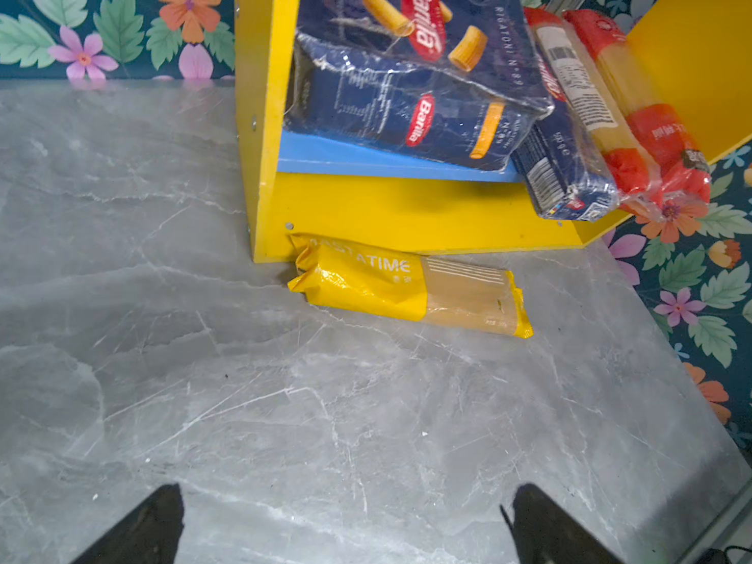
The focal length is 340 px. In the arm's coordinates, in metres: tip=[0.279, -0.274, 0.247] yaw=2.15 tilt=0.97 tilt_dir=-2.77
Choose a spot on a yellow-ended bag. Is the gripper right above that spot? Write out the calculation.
Yellow-ended bag: pixel (352, 277)
Spot straight below the gripper: (270, 500)
Gap right in the picture ≈ 0.058 m
Gap up in the picture ≈ 0.188 m
Picture right, in the arm's axes = (cos(yaw), sin(yaw)) = (cos(2.15), sin(2.15)) = (-0.547, 0.837)
Picture up, in the arm's axes = (-sin(yaw), cos(yaw)) = (-0.837, -0.547)
Move = gap right × picture right + gap up × picture up = 0.058 × (-0.547, 0.837) + 0.188 × (-0.837, -0.547) = (-0.189, -0.054) m
New position = tip + move = (0.279, -0.274) + (-0.189, -0.054) = (0.090, -0.328) m
Length of the move = √((-0.189)² + (-0.054)²) = 0.197 m
Lined up (within 0.02 m)? 0.197 ≥ 0.02, so no
